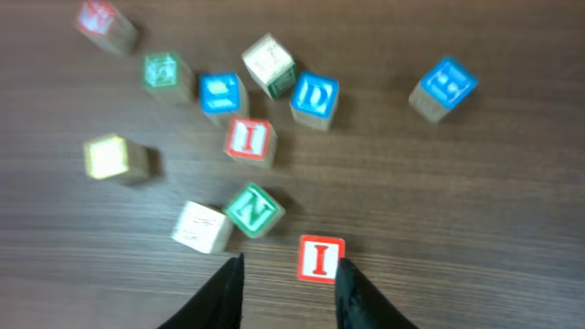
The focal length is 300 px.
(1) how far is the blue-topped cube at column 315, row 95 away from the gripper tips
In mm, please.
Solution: 156 millimeters
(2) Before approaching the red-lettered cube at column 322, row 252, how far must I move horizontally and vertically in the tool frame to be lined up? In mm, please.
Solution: 21 millimeters right; 65 millimeters down
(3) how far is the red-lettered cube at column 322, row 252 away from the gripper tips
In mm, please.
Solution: 108 millimeters
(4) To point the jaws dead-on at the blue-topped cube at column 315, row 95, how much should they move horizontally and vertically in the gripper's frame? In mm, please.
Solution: 19 millimeters right; 25 millimeters up
